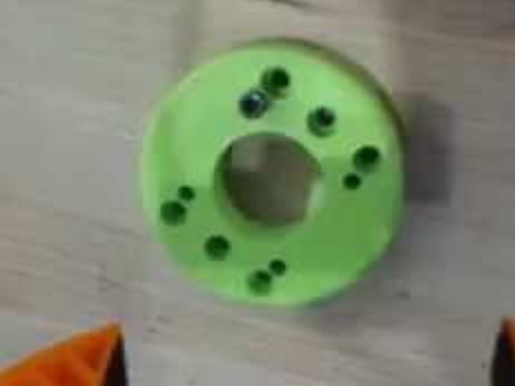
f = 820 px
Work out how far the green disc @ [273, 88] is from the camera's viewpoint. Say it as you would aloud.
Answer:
twenty-six centimetres
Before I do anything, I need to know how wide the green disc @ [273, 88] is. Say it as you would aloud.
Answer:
nine centimetres
